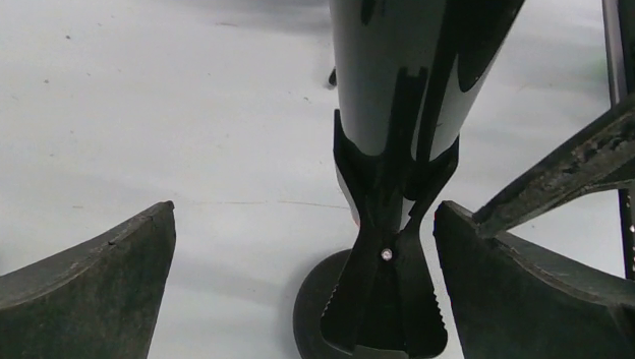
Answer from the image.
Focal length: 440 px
### How far is point (85, 228) from me, looking through this camera?
38.9 cm

### How far is point (64, 128) from me, looking through this camera?
43.1 cm

### Compute the norm of the vector from point (64, 128) to point (67, 23).
14.3 cm

### How far off is point (274, 69) from whoever took this picture?
44.1 cm

